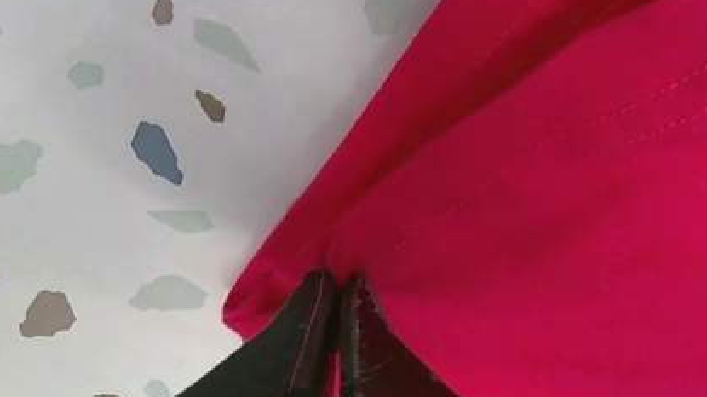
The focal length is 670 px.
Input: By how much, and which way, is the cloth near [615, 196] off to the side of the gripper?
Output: 58 mm right.
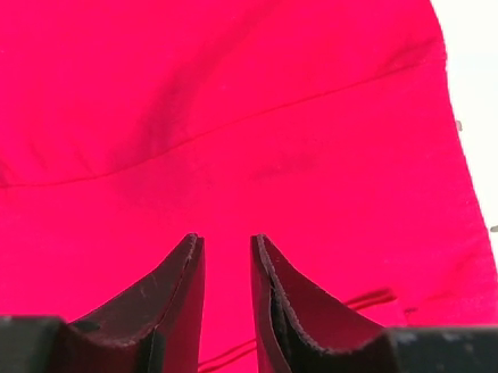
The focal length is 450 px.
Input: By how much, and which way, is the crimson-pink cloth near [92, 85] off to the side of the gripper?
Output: 48 mm left.
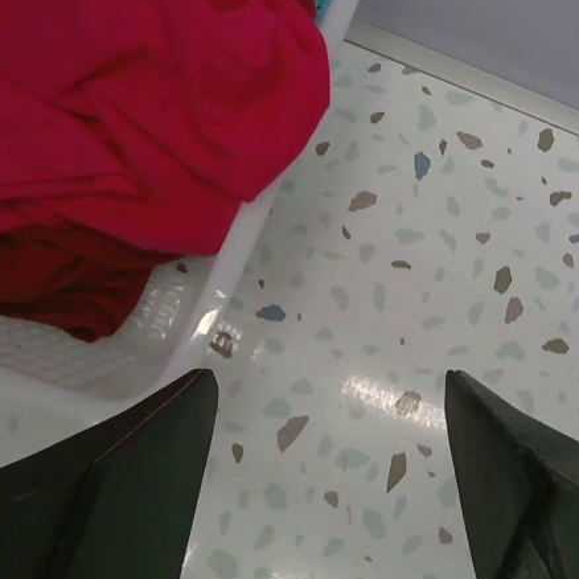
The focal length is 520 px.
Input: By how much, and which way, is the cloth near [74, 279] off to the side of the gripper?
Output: 151 mm left.
